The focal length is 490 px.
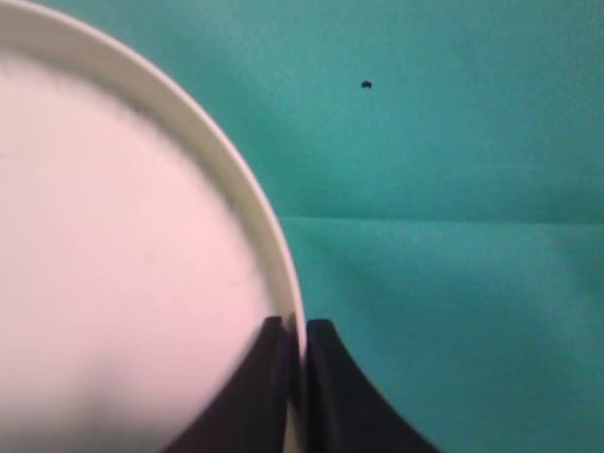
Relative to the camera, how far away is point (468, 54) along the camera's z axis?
185 millimetres

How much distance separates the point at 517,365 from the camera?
196mm

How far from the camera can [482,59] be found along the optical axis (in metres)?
0.186

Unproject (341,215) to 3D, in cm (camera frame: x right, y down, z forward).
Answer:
(1.5, -0.4, 18.1)

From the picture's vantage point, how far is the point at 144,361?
13.0 cm

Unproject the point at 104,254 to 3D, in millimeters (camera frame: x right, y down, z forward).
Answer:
(-52, 7, 129)

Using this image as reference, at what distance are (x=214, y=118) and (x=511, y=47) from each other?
0.385 feet

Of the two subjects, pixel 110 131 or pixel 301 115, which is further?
pixel 301 115

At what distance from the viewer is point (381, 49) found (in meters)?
0.180

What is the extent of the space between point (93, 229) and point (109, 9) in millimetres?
82

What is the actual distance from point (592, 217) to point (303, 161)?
0.119 m

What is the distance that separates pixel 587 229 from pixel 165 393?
17.0 cm

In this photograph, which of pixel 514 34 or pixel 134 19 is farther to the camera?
pixel 514 34

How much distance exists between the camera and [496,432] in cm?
19.6

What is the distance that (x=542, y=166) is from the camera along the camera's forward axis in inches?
7.60

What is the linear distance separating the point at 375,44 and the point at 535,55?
0.212 feet

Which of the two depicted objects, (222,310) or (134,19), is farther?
(134,19)

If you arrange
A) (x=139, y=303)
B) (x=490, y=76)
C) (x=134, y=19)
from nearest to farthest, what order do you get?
1. (x=139, y=303)
2. (x=134, y=19)
3. (x=490, y=76)

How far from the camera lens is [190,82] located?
6.65 inches

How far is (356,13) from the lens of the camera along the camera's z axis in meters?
0.177

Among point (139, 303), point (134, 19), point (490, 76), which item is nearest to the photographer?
point (139, 303)

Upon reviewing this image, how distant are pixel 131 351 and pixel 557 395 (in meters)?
0.166

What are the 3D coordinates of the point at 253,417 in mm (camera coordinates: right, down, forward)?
(-7, 29, 75)
